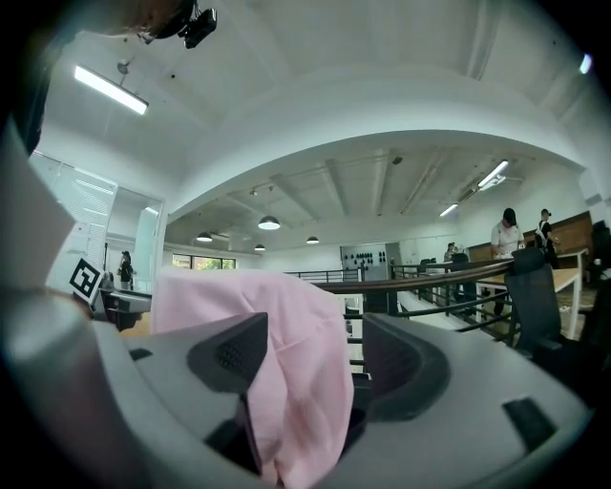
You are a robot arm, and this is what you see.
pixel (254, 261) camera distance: 6712 millimeters
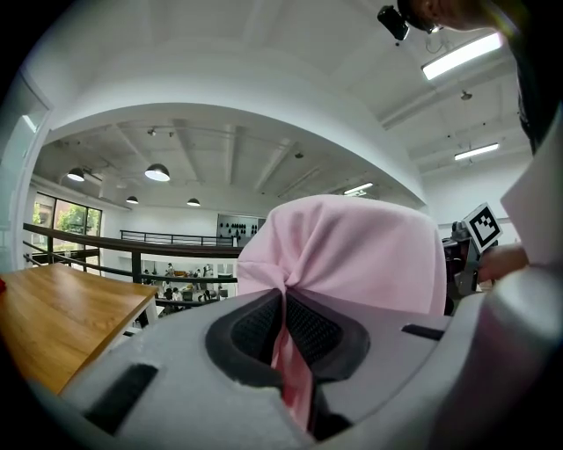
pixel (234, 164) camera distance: 4872 millimeters
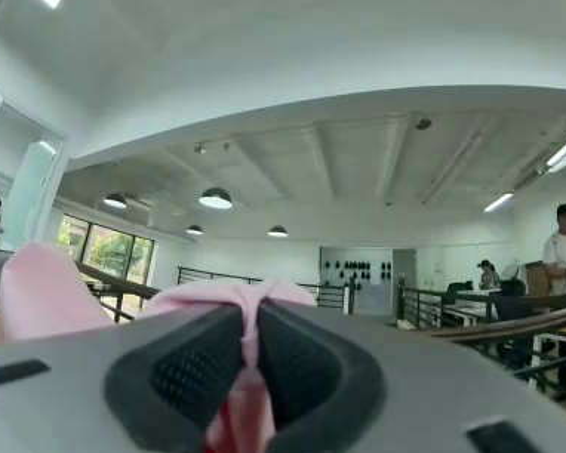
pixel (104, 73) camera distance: 2293 millimeters
